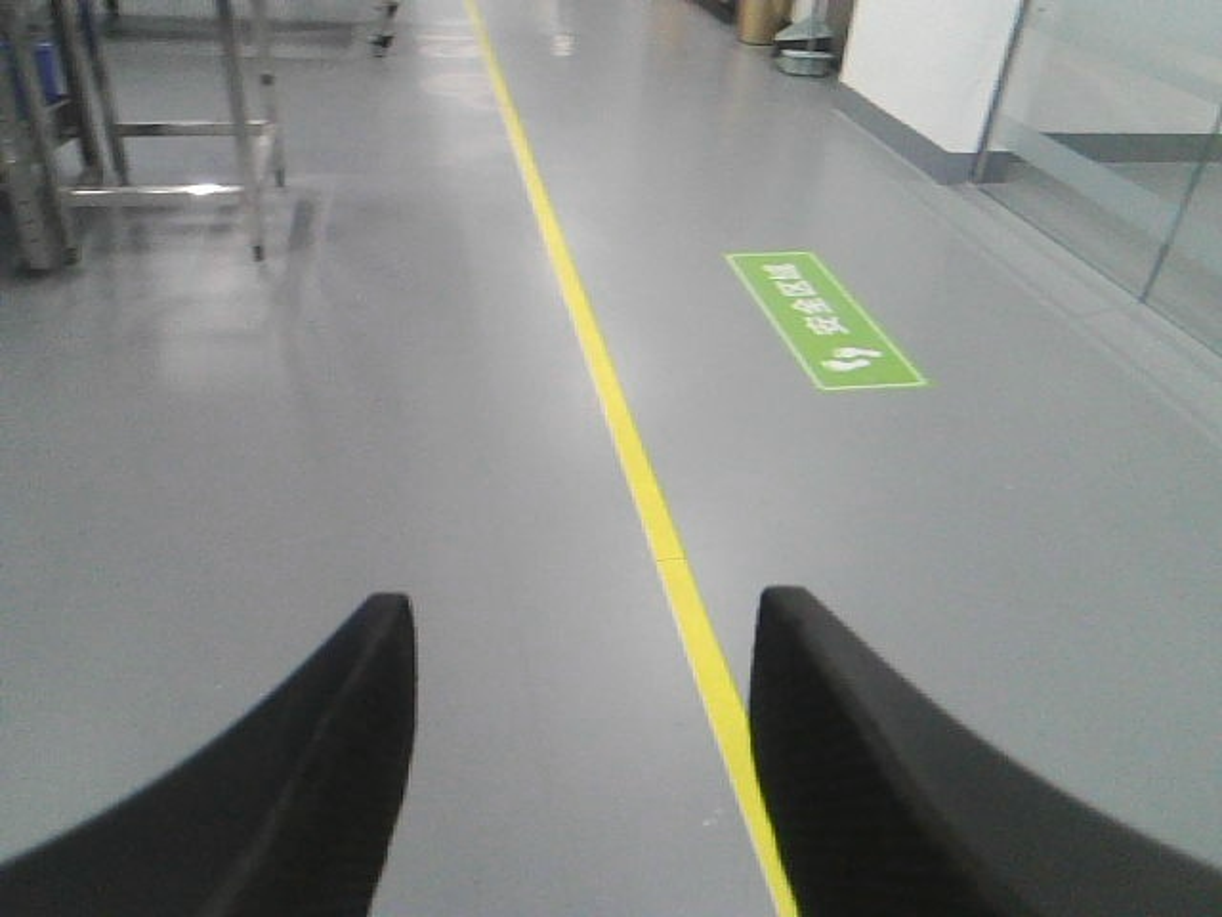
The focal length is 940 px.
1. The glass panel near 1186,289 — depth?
253.5 cm.
